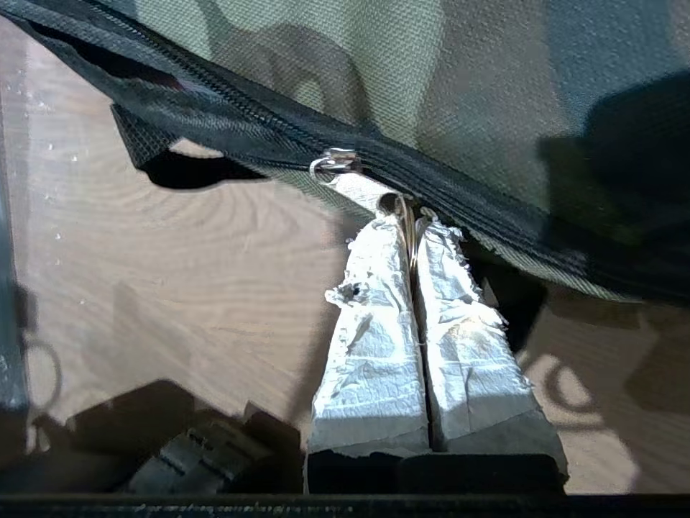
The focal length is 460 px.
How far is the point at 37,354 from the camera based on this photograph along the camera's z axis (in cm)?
52.7

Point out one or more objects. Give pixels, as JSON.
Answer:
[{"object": "thin metal ring", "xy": [407, 224]}]

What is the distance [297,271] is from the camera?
0.34 m

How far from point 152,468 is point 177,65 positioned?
0.26m

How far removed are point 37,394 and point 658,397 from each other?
24.14 inches

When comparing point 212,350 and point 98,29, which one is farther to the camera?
point 212,350

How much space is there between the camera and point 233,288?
375mm

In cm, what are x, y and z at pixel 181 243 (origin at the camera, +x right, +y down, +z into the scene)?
(-13.7, -1.3, 39.3)

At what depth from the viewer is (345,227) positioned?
318mm

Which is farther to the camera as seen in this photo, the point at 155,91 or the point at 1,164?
the point at 1,164

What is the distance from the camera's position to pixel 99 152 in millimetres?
420

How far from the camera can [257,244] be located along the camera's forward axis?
0.36m

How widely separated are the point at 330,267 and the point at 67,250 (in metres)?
0.30

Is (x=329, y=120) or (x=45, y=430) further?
(x=45, y=430)

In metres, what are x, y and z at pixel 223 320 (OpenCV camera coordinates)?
(-0.100, 0.051, 0.386)

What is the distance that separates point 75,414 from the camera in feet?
1.69

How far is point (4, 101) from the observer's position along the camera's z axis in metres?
0.47

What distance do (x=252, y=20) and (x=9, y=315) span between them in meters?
0.54
